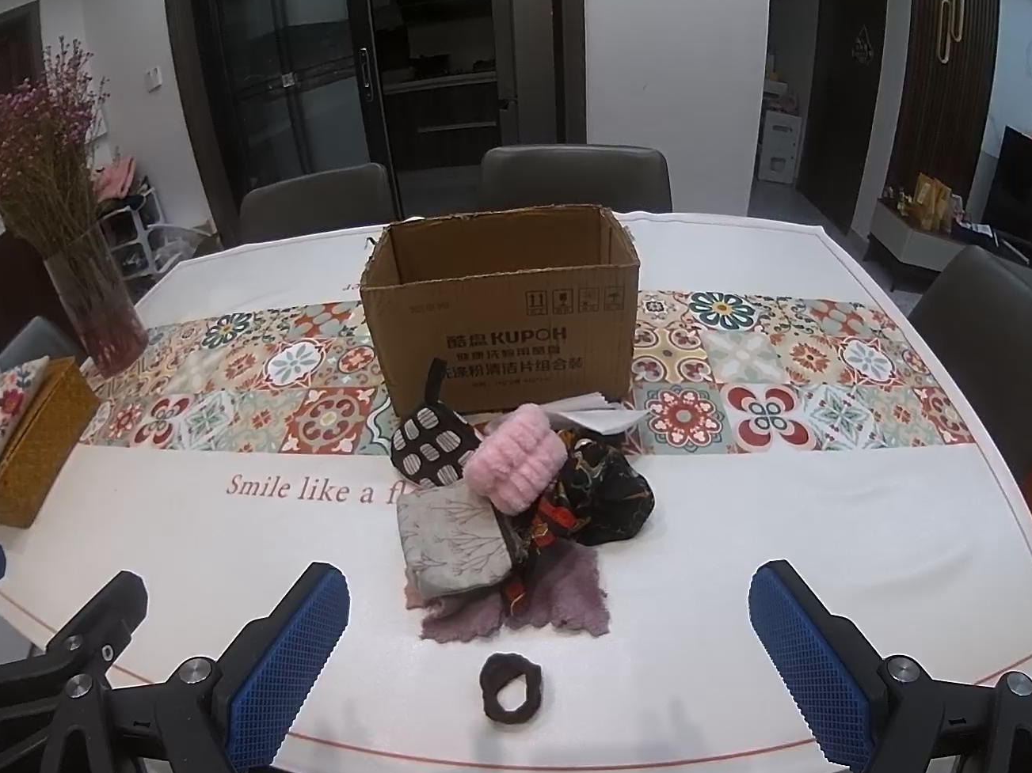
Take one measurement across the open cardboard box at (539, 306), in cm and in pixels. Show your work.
Real size ~ 23.1 cm
Edges: (367, 323), (638, 297)
Size in the image = sqrt((638 - 367)**2 + (323 - 297)**2) = 272 px
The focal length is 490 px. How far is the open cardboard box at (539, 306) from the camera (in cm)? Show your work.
Distance = focal length * real size / size in the image = 490 * 23.1 / 272 = 41.6 cm
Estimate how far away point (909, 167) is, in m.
1.867
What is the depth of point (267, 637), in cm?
7.7
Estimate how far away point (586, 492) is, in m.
0.352
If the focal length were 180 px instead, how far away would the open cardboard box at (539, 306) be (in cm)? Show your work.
Distance = focal length * real size / size in the image = 180 * 23.1 / 272 = 15.3 cm
